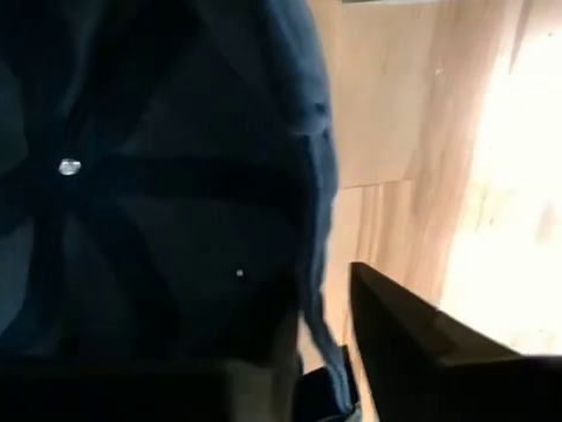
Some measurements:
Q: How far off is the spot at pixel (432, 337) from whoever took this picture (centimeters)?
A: 6.2
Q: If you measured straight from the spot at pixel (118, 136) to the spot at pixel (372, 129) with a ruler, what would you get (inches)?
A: 4.1
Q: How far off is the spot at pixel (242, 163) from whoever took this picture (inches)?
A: 4.7
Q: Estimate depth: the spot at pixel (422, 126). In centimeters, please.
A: 17.4
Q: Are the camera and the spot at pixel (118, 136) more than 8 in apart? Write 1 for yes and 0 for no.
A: 0
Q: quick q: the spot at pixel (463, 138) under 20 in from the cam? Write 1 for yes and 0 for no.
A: 1
